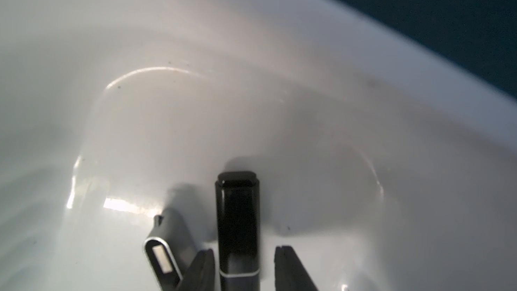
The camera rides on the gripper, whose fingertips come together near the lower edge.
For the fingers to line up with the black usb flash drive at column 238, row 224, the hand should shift 0.001 meters to the left.
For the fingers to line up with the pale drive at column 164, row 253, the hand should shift 0.027 meters to the left.
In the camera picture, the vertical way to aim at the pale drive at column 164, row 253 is up.
